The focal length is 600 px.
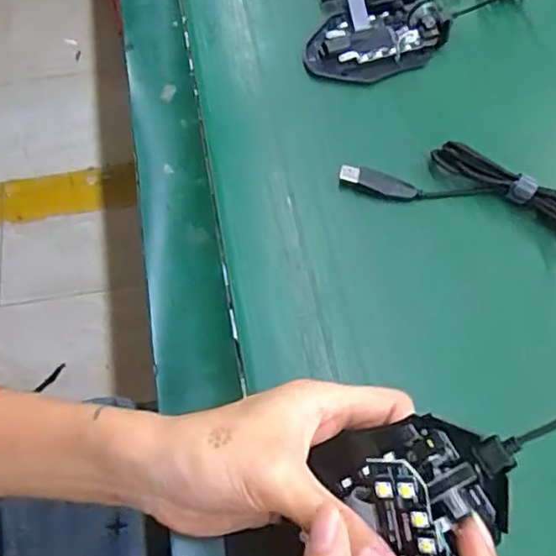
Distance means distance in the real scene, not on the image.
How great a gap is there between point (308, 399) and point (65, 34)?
143.1 centimetres

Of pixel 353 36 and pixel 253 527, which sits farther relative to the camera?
pixel 353 36

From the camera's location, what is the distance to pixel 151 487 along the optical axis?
0.288m

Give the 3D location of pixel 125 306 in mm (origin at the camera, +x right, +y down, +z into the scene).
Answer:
(-302, 49, 1159)

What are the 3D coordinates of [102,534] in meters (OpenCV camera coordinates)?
(-0.134, 0.189, 0.461)

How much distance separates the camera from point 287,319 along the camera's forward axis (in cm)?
38.0

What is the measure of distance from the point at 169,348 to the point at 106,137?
103.9 cm

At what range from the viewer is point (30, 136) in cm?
130.5

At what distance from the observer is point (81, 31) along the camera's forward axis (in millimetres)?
1419

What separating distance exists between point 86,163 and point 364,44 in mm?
949

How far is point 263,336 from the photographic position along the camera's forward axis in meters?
0.378

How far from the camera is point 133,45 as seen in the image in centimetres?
45.3

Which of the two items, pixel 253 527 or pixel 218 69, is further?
pixel 218 69

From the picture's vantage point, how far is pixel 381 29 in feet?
1.517

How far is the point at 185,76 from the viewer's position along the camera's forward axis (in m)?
0.450

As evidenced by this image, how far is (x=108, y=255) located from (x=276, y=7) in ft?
2.578

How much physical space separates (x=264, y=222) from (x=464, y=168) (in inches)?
5.47

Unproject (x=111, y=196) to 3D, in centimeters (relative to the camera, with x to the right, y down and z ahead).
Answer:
(-35.8, -18.1, 123.6)

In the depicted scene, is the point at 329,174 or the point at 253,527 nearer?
the point at 253,527

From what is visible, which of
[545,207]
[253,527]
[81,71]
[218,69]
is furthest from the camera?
[81,71]

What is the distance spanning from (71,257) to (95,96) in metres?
0.419

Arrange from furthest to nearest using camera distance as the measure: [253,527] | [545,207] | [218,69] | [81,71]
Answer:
1. [81,71]
2. [218,69]
3. [545,207]
4. [253,527]

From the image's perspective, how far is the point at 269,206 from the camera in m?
0.419
